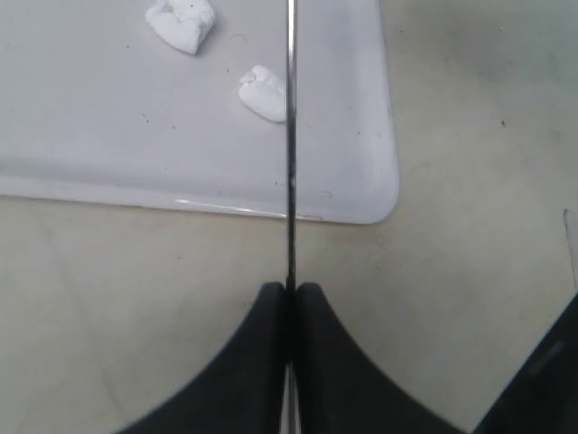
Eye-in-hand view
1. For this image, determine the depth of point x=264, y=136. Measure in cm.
Roughly 23.3cm.
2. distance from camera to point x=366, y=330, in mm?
It's about 237mm away.
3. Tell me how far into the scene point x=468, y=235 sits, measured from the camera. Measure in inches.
The depth is 12.0in.
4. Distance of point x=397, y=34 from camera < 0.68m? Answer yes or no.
yes
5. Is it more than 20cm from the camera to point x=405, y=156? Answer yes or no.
yes
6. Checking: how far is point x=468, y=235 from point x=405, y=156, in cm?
Close to 7.1cm.
